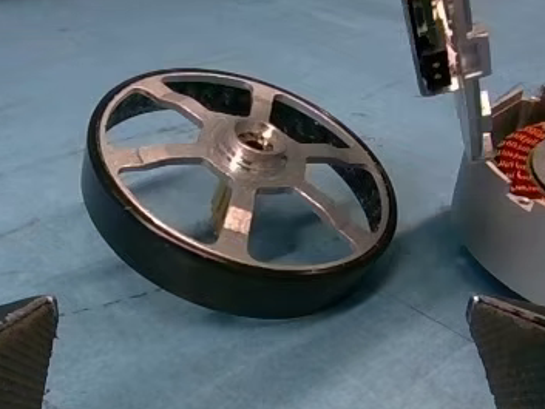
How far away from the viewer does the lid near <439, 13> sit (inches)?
6.2 inches
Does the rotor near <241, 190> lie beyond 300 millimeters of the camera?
no
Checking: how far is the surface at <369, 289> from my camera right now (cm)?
16.3 centimeters
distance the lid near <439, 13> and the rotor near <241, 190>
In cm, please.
6.4 centimeters
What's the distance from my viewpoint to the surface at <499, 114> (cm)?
18.6 centimeters
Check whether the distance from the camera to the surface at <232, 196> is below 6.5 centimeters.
no
